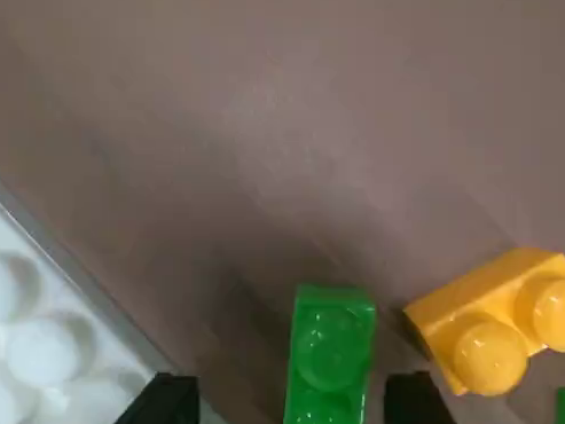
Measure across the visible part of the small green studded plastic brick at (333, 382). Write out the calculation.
Actual span ≈ 2.9 cm
Opposite edges: (288, 378), (366, 386)
Apparent span = sqrt((366 - 288)^2 + (386 - 378)^2) = 78 px
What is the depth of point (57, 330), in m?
0.162
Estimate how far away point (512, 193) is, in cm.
20.2
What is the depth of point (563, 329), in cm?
15.1
